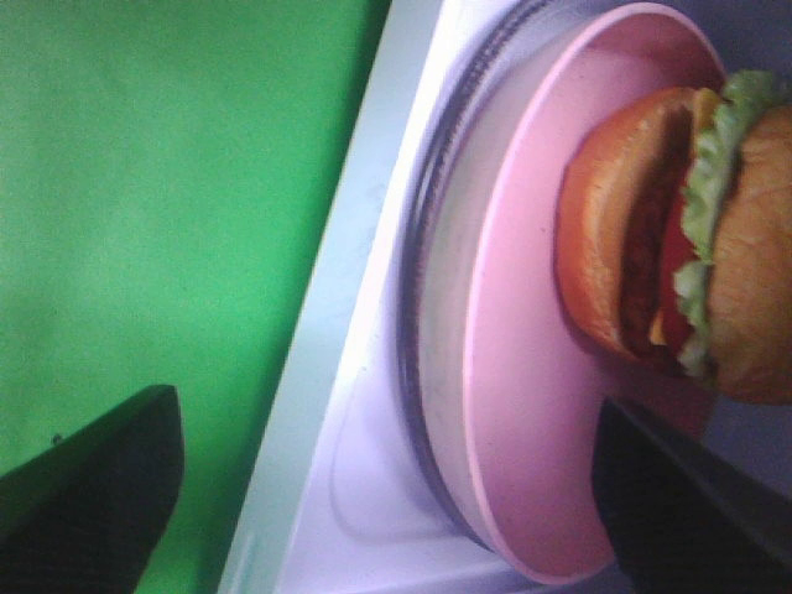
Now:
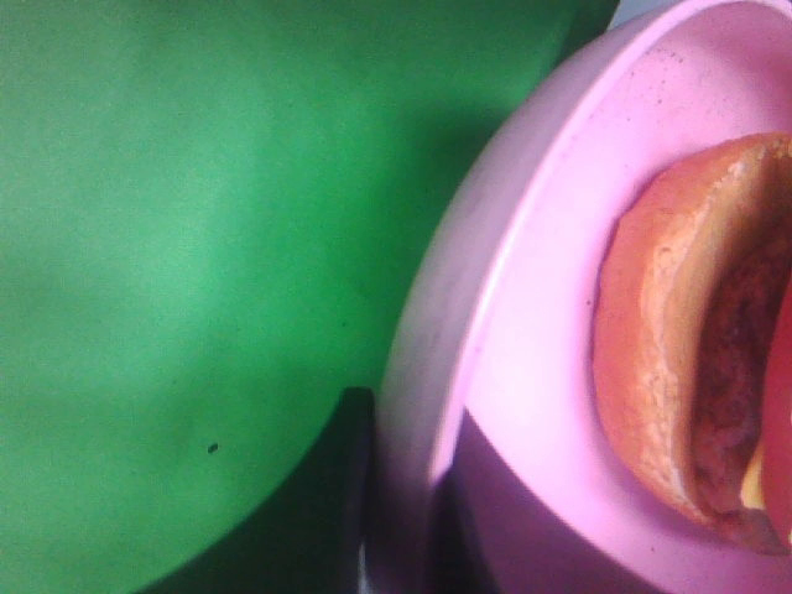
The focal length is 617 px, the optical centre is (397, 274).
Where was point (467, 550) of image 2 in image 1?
on the gripper
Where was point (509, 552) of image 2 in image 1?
on the gripper
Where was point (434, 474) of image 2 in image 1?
moved
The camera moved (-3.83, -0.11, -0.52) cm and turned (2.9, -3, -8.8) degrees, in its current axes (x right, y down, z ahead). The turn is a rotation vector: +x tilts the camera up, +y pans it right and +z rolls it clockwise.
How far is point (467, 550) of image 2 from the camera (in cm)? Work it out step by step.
Match in image 1: it moves with the camera, so can't triangulate
Estimated depth ≈ 7.0 cm
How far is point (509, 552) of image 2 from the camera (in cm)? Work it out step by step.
Match in image 1: it moves with the camera, so can't triangulate
Estimated depth ≈ 6.7 cm
